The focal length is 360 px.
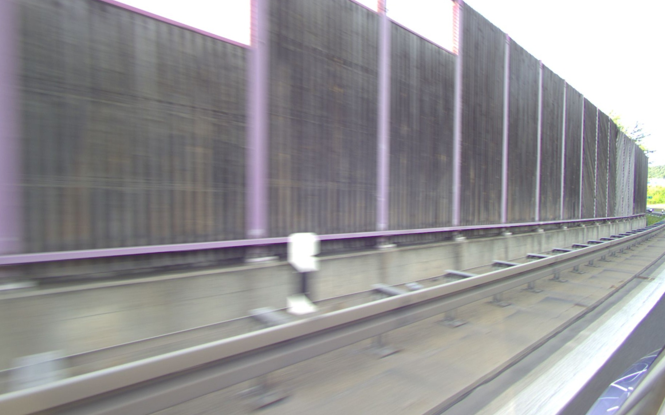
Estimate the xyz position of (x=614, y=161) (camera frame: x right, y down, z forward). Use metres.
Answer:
(11.47, -1.79, 14.68)

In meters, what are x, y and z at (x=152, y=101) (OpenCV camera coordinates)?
(-1.53, -0.87, 3.07)

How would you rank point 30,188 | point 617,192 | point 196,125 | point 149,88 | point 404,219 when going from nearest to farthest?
1. point 30,188
2. point 149,88
3. point 196,125
4. point 404,219
5. point 617,192

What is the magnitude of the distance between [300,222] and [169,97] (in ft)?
5.96

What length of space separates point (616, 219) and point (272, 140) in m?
17.3

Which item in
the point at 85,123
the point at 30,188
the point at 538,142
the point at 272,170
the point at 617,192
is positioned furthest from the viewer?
the point at 617,192

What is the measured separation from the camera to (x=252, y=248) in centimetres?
375

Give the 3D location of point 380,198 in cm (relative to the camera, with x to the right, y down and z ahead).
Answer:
(68, -13, 508)

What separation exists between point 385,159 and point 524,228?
202 inches

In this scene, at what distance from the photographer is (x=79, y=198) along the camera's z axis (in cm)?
276

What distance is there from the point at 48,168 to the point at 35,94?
1.68ft

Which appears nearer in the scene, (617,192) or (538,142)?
(538,142)

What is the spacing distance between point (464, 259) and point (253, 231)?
13.5 ft

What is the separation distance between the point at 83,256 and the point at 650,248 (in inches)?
644

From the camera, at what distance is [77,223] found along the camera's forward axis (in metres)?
2.78

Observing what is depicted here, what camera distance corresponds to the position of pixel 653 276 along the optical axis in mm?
8174

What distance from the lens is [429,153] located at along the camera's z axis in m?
5.80

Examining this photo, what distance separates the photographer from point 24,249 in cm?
259

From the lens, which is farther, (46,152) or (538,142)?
(538,142)

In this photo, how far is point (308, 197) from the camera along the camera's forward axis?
4.23 metres

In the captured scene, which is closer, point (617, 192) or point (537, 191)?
point (537, 191)

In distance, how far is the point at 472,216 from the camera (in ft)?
22.3

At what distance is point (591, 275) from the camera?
7.57m
